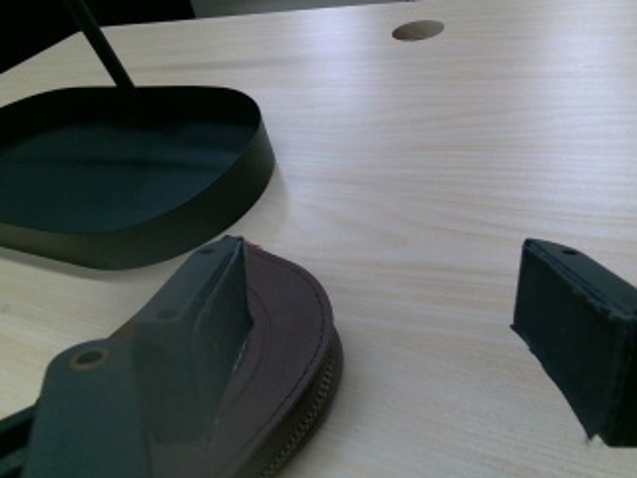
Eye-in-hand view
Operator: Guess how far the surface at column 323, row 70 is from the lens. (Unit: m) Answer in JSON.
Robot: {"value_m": 0.377}
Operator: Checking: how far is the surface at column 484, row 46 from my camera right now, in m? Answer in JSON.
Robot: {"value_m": 0.343}
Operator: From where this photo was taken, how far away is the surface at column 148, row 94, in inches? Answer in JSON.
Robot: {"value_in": 13.9}
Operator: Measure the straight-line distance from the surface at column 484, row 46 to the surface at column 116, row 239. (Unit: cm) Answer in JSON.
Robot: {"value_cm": 30.8}
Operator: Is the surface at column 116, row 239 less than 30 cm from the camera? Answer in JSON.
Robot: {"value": true}
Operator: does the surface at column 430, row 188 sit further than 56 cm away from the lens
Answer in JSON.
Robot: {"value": false}
